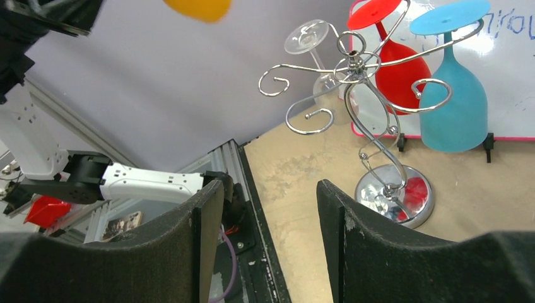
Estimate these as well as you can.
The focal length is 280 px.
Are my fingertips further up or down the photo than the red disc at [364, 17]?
Down
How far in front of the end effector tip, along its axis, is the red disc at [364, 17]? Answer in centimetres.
30.1 centimetres
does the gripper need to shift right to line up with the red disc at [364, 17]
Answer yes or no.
Yes
